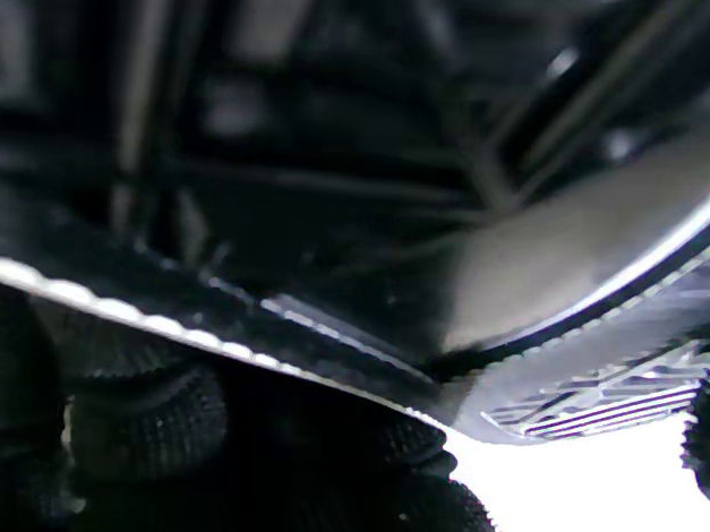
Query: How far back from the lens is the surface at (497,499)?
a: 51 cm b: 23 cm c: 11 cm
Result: a
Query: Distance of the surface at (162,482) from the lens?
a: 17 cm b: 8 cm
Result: b
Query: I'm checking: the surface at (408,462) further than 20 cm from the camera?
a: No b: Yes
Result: a
